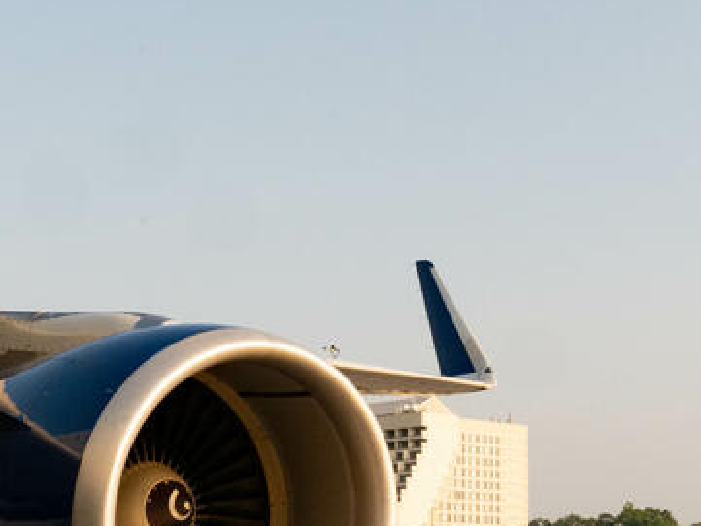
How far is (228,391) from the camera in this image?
5.11m

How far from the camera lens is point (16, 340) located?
580 centimetres

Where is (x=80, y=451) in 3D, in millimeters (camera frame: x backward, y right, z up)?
(-4365, -807, -564)

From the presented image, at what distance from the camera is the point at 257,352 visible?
4737 mm

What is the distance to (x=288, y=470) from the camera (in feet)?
17.0

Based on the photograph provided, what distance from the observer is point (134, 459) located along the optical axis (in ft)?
16.9

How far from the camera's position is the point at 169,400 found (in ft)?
16.9

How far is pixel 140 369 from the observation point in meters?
4.53

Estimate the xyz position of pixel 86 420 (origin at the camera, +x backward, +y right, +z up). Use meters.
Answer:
(-4.43, -0.80, -0.48)

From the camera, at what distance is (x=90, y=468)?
4.33 meters

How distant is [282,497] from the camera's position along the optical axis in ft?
17.0
